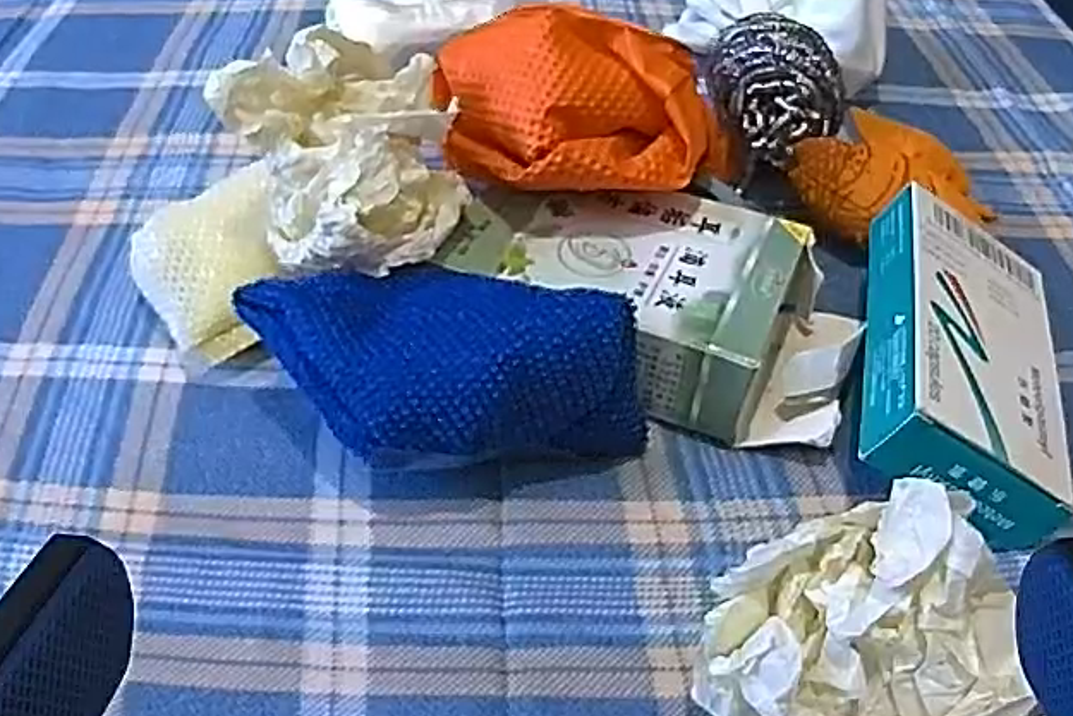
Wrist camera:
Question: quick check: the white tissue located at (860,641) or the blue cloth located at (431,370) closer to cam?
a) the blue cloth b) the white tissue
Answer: b) the white tissue

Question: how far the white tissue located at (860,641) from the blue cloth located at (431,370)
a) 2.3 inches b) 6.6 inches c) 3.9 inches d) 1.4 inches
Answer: c) 3.9 inches

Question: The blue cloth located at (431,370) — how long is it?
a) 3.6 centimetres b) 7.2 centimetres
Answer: b) 7.2 centimetres

